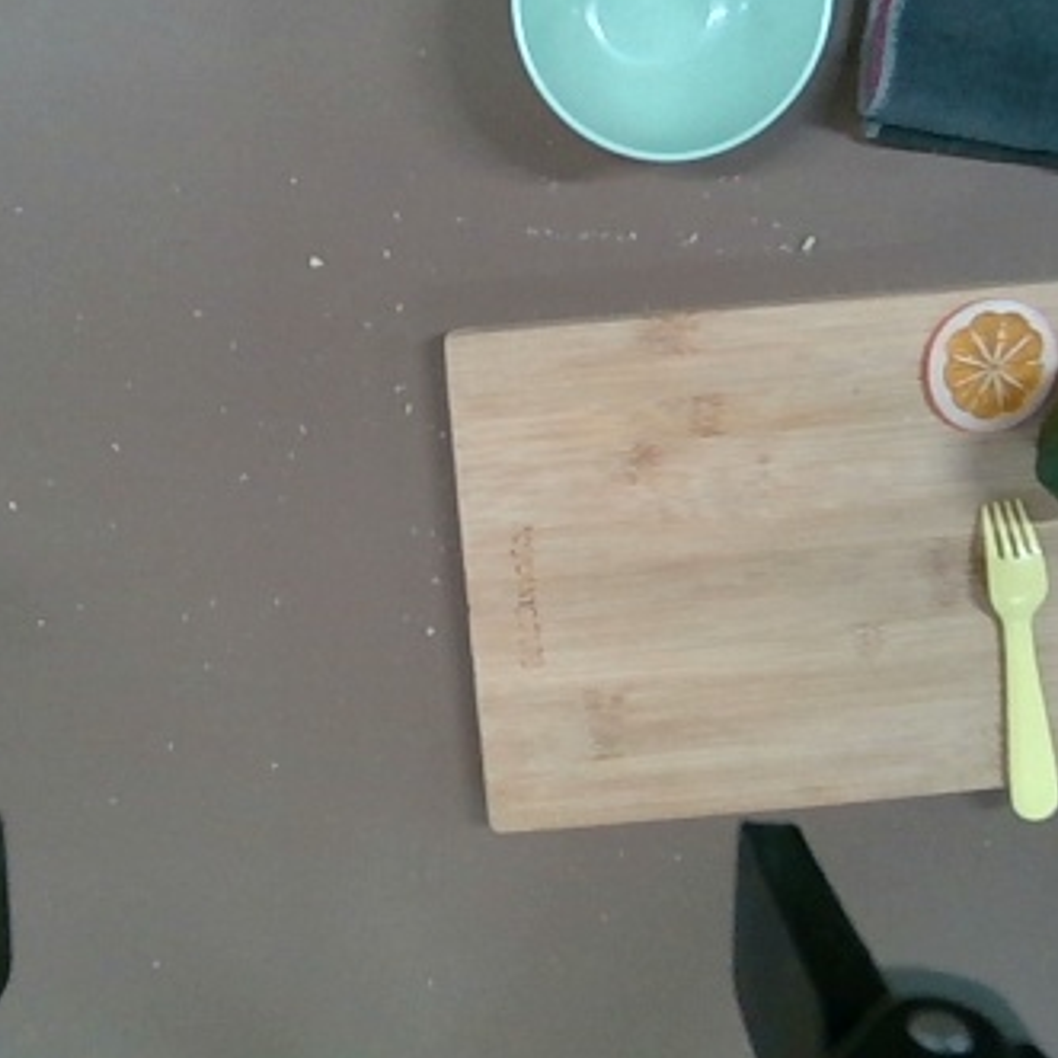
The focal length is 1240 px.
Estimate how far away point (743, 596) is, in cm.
55.5
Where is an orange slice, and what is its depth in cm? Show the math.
Pixel: (992, 356)
Endpoints: (925, 364), (1056, 364)
Apparent size = 1056 − 925 = 131 px
Physical size ≈ 5.7 cm
Depth = focal length × physical size / apparent size = 1240 × 5.7 / 131 = 54.0 cm
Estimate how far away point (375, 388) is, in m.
0.55
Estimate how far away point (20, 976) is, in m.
0.61
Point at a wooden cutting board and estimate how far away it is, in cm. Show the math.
Pixel: (723, 548)
Endpoints: (824, 300), (866, 797)
Apparent size = √((866 − 824)² + (797 − 300)²) = 499 px
Physical size ≈ 23.5 cm
Depth = focal length × physical size / apparent size = 1240 × 23.5 / 499 = 58.4 cm
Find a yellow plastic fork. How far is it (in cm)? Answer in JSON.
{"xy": [1014, 564], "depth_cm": 54.1}
